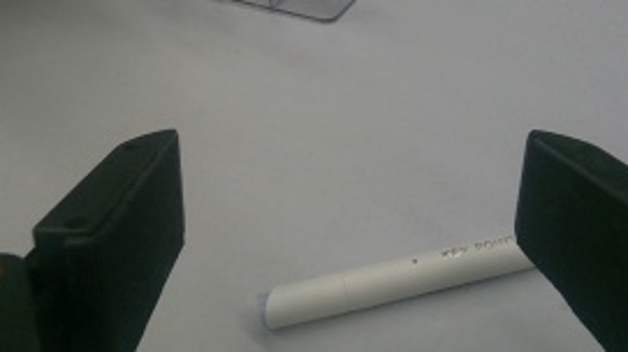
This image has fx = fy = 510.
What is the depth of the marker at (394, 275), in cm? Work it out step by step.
Real span ≈ 1.2 cm
Edge pixels: (391, 262), (400, 300)
Span in the image = √((400 - 391)² + (300 - 262)²) = 39 px
Distance from the camera = focal length × real span / span in the image = 510 × 1.2 / 39 = 15.7 cm
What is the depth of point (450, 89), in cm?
24.6
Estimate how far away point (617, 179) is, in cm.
7.8
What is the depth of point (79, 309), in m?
0.064
